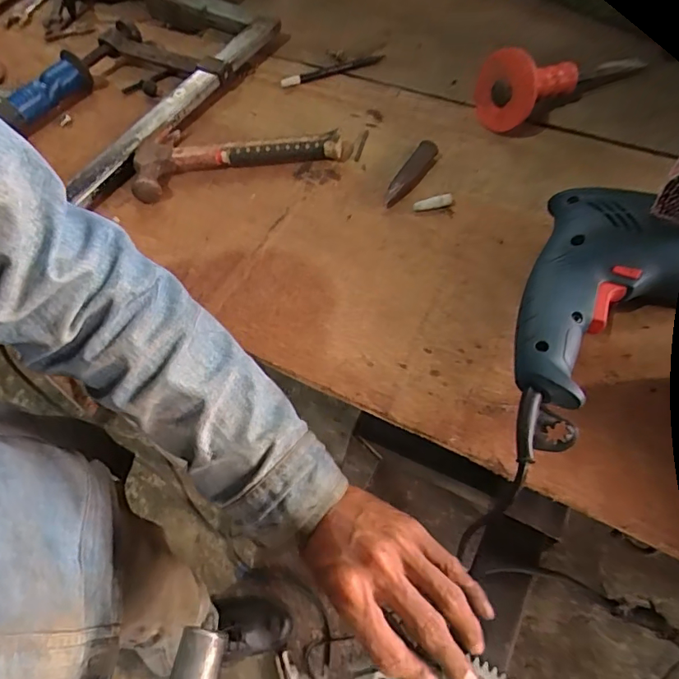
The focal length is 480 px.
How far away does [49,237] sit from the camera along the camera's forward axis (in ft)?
0.91

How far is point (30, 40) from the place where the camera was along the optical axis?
67.1 centimetres

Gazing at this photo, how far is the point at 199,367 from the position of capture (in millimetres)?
333

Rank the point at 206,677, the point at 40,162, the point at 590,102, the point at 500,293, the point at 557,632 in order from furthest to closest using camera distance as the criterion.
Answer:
the point at 557,632, the point at 590,102, the point at 500,293, the point at 206,677, the point at 40,162

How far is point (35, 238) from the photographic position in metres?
0.28

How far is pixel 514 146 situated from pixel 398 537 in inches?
16.06

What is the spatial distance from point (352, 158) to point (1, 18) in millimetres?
613

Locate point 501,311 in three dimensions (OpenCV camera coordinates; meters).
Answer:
(0.132, -0.023, 0.395)

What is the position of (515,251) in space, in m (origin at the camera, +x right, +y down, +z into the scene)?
(0.157, -0.078, 0.430)

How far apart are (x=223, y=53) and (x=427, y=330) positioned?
43.5 cm

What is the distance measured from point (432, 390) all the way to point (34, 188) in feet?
0.94

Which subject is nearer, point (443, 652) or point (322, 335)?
point (443, 652)

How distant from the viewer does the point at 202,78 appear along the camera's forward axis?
55.4cm

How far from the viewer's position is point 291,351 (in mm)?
385

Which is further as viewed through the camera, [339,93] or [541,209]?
[339,93]

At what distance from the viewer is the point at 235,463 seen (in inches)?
13.12

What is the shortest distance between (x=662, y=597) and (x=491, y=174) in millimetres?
1125

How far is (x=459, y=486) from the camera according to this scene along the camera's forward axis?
0.42m

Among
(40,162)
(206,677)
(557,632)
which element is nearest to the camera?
(40,162)

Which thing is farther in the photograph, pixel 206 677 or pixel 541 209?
pixel 541 209

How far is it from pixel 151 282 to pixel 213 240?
0.488ft

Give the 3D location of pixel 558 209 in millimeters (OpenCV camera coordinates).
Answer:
(181, -108, 401)

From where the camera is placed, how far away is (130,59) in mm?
606
